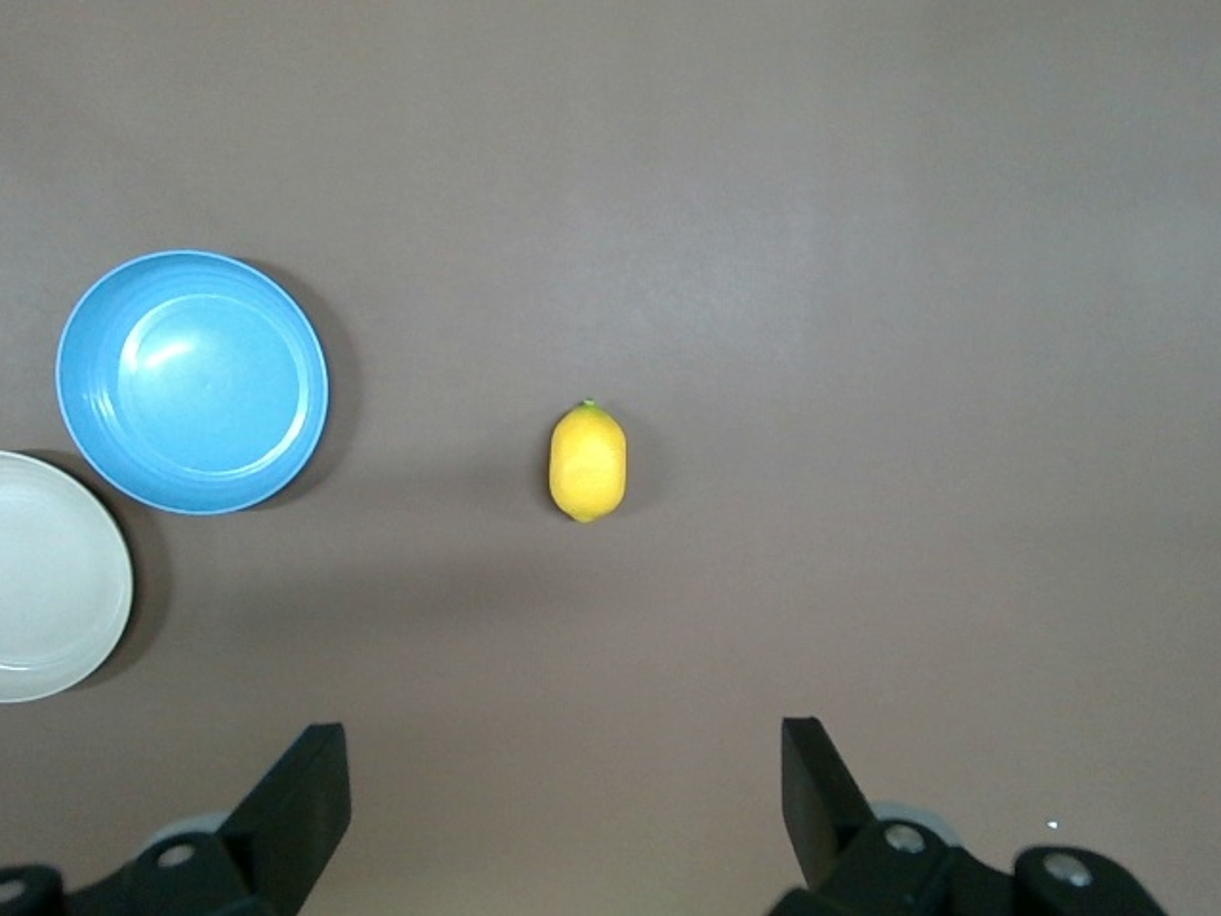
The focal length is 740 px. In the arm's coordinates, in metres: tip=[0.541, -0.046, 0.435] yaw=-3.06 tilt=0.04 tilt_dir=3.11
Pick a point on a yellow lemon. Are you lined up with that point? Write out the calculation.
Yellow lemon: at (586, 464)
Going straight down, the gripper lands at: (574, 480)
Error right in the image ≈ 0.009 m
Error up in the image ≈ 0.012 m
Image right, in the arm's axes = (cos(yaw), sin(yaw)) = (cos(-3.06), sin(-3.06)) = (-0.997, -0.082)
Image up, in the arm's axes = (-sin(yaw), cos(yaw)) = (0.082, -0.997)
Move = error right * image right + error up * image up = 0.009 * (-0.997, -0.082) + 0.012 * (0.082, -0.997) = (-0.008, -0.013) m
New position = tip + move = (0.541, -0.046) + (-0.008, -0.013) = (0.533, -0.059) m
Distance to move = sqrt((-0.008)^2 + (-0.013)^2) = 0.015 m
Lined up (within 0.02 m)? 0.015 < 0.02, so yes
